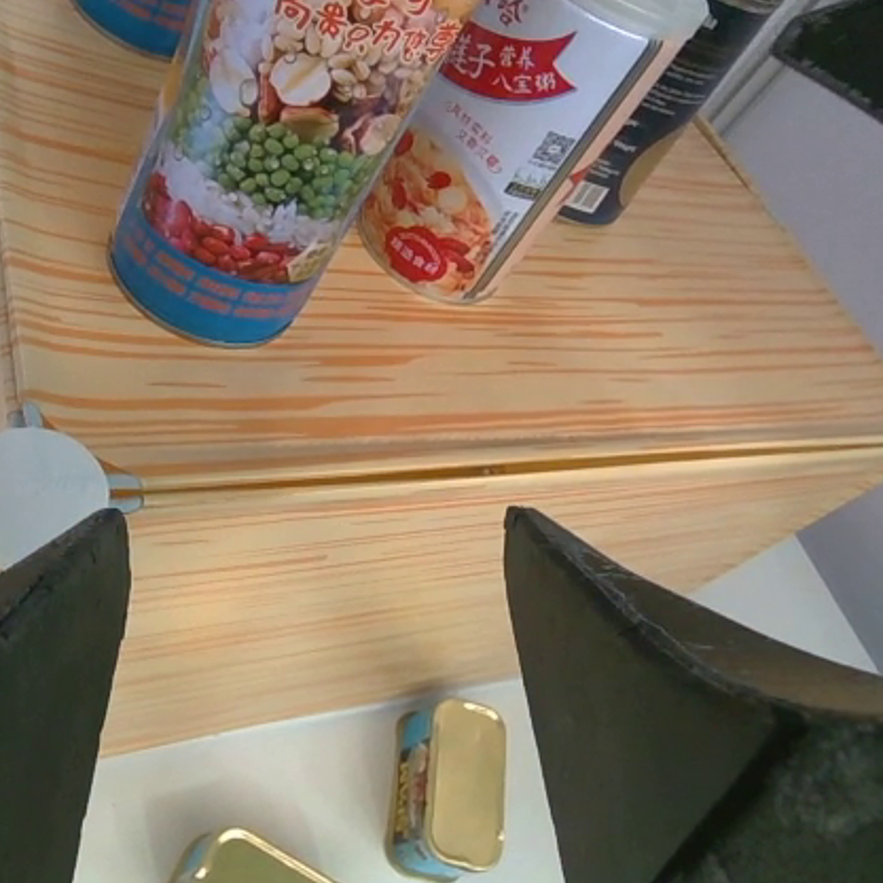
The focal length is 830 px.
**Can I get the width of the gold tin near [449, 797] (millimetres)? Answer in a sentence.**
The real width of the gold tin near [449, 797] is roughly 68 mm.

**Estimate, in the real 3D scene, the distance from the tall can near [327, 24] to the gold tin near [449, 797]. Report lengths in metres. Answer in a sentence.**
The Euclidean distance from the tall can near [327, 24] to the gold tin near [449, 797] measures 0.433 m.

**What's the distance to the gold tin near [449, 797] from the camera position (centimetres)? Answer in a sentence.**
The gold tin near [449, 797] has a depth from the camera of 47.7 cm.

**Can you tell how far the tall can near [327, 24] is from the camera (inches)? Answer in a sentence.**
Along the camera's viewing axis, the tall can near [327, 24] is 6.9 in out.

